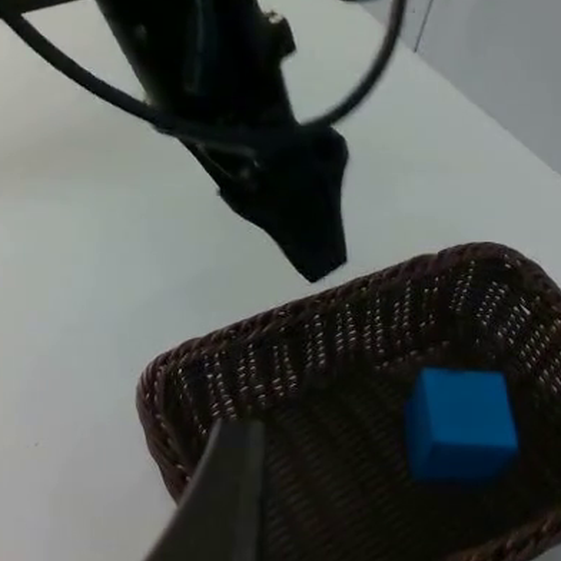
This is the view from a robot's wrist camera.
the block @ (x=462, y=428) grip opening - 66 mm
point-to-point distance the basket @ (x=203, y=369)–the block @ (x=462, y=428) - 155 mm
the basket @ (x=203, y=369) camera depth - 529 mm
